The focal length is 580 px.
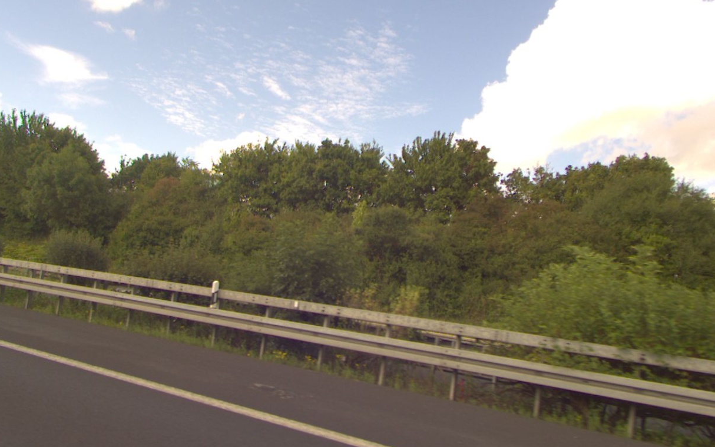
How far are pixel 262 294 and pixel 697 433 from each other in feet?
27.3

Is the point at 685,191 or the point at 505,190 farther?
the point at 505,190

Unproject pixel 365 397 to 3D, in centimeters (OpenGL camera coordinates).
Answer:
(11, -238, -810)

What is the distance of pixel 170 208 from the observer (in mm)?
46489

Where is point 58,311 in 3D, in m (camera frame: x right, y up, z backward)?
(-7.84, -2.19, -14.53)

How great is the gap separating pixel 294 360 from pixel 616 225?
26735 mm

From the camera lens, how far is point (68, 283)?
1622cm

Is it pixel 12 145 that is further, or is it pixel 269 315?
pixel 12 145

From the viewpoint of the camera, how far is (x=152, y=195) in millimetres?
49637

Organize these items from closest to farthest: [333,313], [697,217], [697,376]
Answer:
[697,376] < [333,313] < [697,217]

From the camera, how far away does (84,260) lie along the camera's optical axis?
16168mm

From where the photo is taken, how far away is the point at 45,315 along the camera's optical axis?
510 inches

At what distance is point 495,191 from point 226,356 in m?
32.6

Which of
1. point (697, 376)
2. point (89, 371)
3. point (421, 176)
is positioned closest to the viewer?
point (89, 371)

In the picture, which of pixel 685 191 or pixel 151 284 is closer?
pixel 151 284

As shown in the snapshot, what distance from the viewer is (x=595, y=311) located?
9.14m

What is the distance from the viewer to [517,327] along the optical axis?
970cm

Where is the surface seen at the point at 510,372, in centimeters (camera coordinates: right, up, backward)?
(236, -221, -898)

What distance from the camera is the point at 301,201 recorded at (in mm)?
46562

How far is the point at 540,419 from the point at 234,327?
5966 millimetres

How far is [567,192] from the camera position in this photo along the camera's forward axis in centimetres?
4063

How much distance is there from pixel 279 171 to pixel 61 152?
58.9 ft

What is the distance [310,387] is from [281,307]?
3258mm
